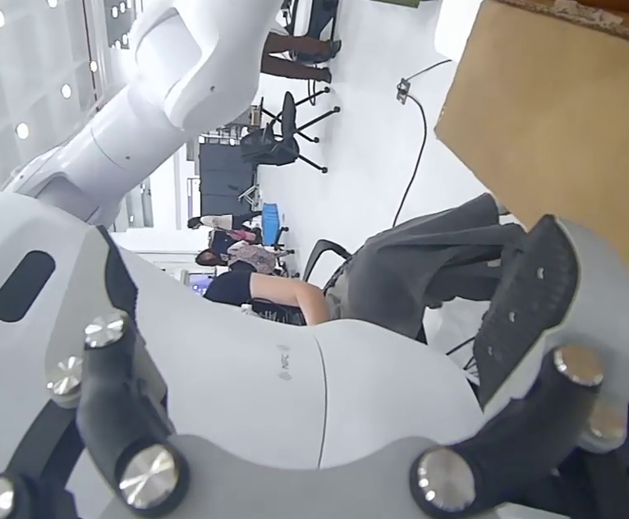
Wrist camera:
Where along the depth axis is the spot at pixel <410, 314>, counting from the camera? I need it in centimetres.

91.0

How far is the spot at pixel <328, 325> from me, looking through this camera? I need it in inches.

18.5

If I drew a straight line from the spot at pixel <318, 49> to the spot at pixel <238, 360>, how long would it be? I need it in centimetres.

312.9

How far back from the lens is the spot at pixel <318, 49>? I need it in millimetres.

2951

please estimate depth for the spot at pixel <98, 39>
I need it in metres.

5.408

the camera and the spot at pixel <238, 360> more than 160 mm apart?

Yes

